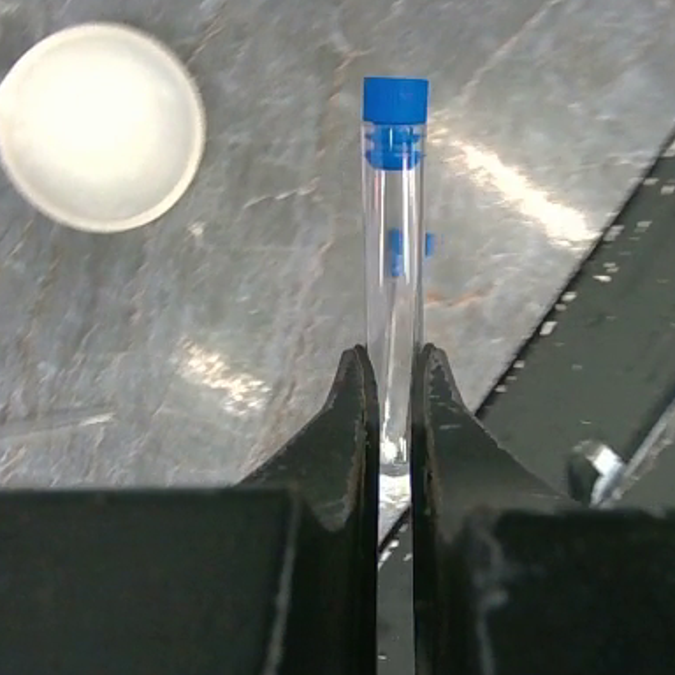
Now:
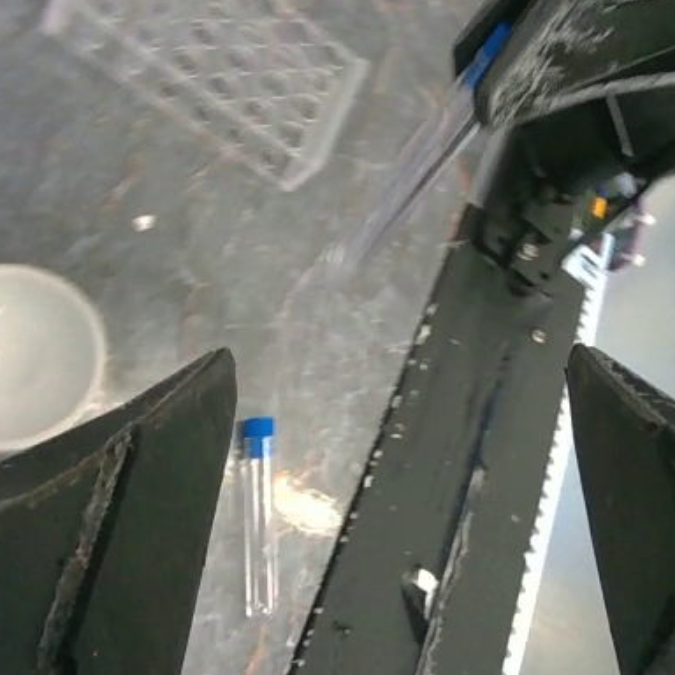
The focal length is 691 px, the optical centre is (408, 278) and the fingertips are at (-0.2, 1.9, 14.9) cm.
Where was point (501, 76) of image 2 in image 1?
out of view
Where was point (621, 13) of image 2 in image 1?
out of view
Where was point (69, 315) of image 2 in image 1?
[167, 87]
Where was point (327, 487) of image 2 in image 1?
[491, 323]
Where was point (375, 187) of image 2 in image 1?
out of view
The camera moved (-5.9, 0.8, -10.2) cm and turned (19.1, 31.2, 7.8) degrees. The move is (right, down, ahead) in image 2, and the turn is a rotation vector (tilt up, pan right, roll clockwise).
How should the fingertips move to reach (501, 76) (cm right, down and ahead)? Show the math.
In image 1: out of view, so can't triangulate
Depth by eye ≈ 15.9 cm
Right of the camera = (x - centre x) * depth / focal length = (501 - 408) * 15.9 / 691 = 2.1 cm
Down from the camera = (y - centre y) * depth / focal length = (76 - 278) * 15.9 / 691 = -4.6 cm
Offset = (right, down, depth) - fingertips = (2.1, -4.6, 15.9) - (-0.2, 1.9, 14.9) = (2.3, -6.5, 1.0) cm
Between the fingers? no
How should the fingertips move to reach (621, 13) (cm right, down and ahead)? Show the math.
In image 1: out of view, so can't triangulate
Depth by eye ≈ 15.9 cm
Right of the camera = (x - centre x) * depth / focal length = (621 - 408) * 15.9 / 691 = 4.9 cm
Down from the camera = (y - centre y) * depth / focal length = (13 - 278) * 15.9 / 691 = -6.1 cm
Offset = (right, down, depth) - fingertips = (4.9, -6.1, 15.9) - (-0.2, 1.9, 14.9) = (5.1, -8.0, 1.0) cm
Between the fingers? no
